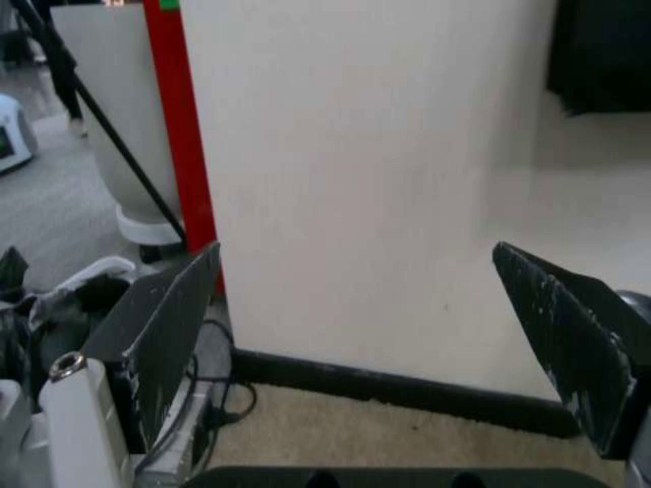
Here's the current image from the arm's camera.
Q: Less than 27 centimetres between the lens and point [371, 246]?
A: no
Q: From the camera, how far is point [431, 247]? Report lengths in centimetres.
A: 45.9 centimetres
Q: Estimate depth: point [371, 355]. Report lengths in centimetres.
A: 55.7 centimetres
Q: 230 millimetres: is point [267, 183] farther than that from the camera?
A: yes
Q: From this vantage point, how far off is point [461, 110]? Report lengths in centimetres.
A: 38.5 centimetres
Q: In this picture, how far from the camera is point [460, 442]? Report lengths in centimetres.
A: 52.3 centimetres
